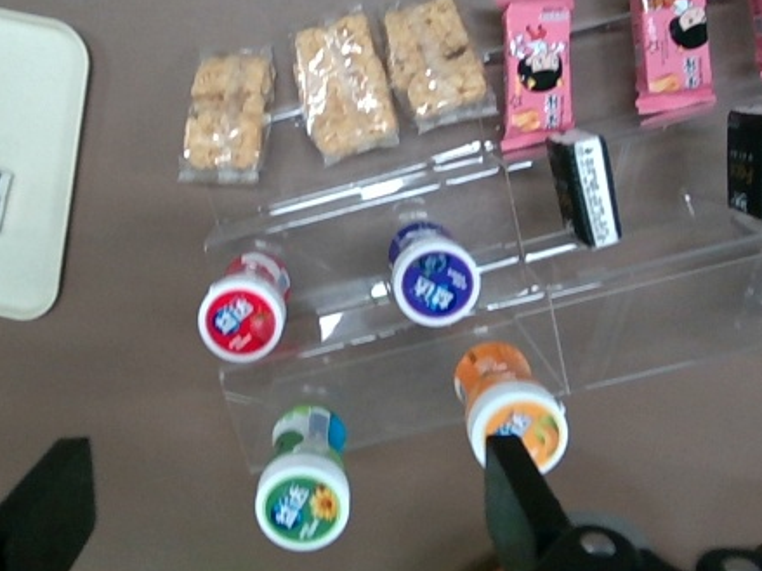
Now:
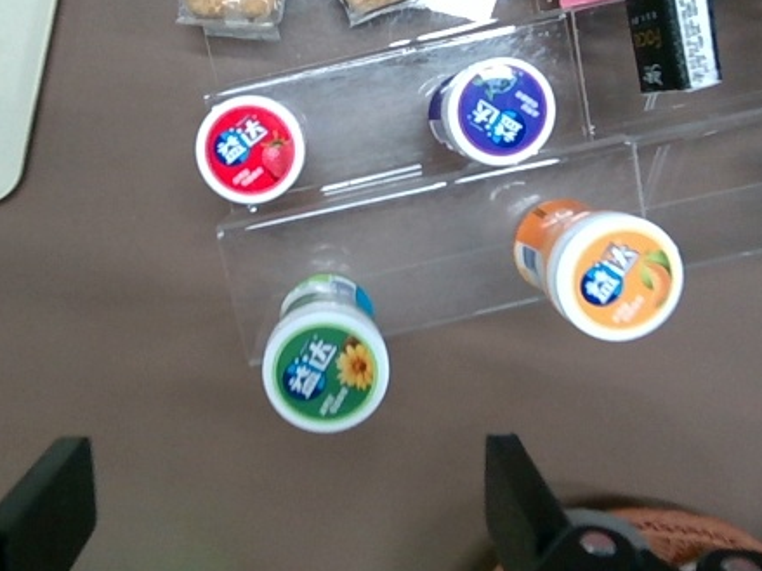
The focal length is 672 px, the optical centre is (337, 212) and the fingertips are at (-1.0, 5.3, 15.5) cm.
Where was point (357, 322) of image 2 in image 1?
[323, 472]
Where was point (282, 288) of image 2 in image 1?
[272, 417]
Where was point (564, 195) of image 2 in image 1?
[496, 339]
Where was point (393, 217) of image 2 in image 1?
[357, 360]
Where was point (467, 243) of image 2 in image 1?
[418, 374]
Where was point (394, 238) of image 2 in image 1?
[360, 375]
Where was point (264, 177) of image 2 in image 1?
[253, 342]
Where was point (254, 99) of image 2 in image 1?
[241, 283]
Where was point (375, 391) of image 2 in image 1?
[340, 519]
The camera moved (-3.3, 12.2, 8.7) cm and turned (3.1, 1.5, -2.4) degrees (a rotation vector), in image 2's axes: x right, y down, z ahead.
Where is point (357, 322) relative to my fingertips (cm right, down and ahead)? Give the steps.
Match in image 1: (323, 472)
Lens distortion: small
Without the rotation = (323, 472) rotated by (-3.1, -1.5, 2.4) degrees = (293, 514)
Disparity in y = 514 - 322 = 192 px
Pixels from centre = 514 - 212 = 302 px
Depth = (focal length * move down - pixels from centre * move ahead) / disparity = (672 * 12.2 - 302 * 8.7) / 192 = (8198.4 - 2627.4) / 192 = 5571 / 192 = 29.0 cm
Right of the camera = (x - centre x) * depth / focal length = (357 - 337) * 29.0 / 672 = 0.9 cm
Down from the camera = (y - centre y) * depth / focal length = (322 - 212) * 29.0 / 672 = 4.7 cm
Offset = (right, down, depth) - fingertips = (0.9, 4.7, 29.0) - (-1.0, 5.3, 15.5) = (1.9, -0.6, 13.5) cm
Between the fingers? no
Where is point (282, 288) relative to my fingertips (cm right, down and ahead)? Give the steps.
Match in image 1: (272, 417)
Lens distortion: small
Without the rotation = (272, 417) rotated by (-3.1, -1.5, 2.4) degrees = (243, 455)
Disparity in y = 455 - 288 = 167 px
Pixels from centre = 455 - 212 = 243 px
Depth = (focal length * move down - pixels from centre * move ahead) / disparity = (672 * 12.2 - 243 * 8.7) / 167 = (8198.4 - 2114.1) / 167 = 6084.3 / 167 = 36.4 cm
Right of the camera = (x - centre x) * depth / focal length = (282 - 337) * 36.4 / 672 = -3.0 cm
Down from the camera = (y - centre y) * depth / focal length = (288 - 212) * 36.4 / 672 = 4.1 cm
Offset = (right, down, depth) - fingertips = (-3.0, 4.1, 36.4) - (-1.0, 5.3, 15.5) = (-2.0, -1.2, 20.9) cm
Between the fingers? no
